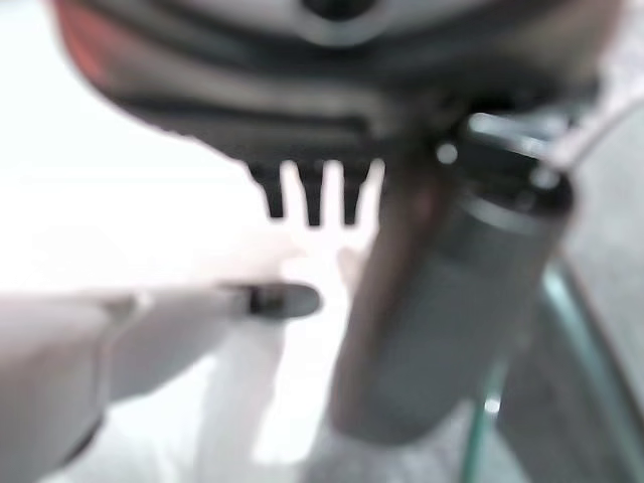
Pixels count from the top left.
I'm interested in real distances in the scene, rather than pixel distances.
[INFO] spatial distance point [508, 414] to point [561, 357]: 0.037 meters
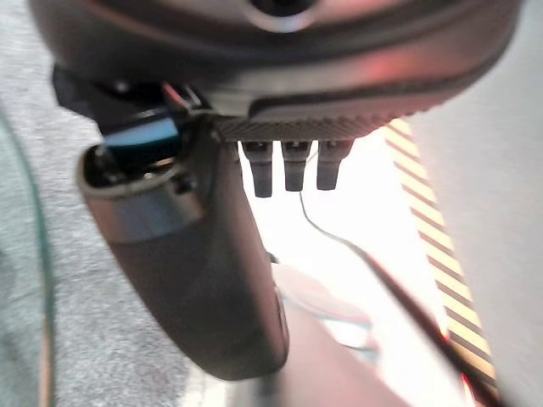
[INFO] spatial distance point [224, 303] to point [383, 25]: 0.067 meters
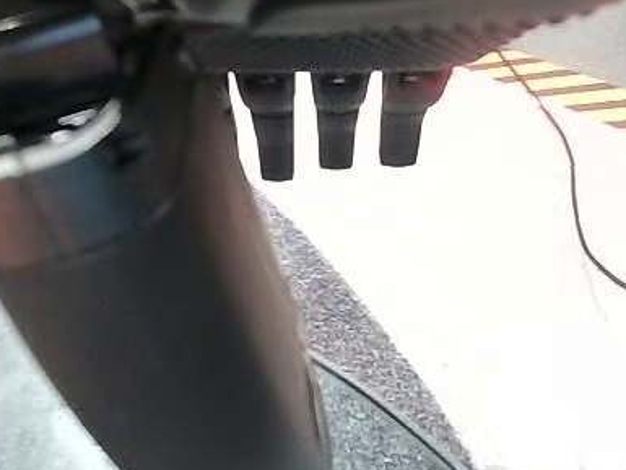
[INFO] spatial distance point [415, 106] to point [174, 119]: 0.082 meters
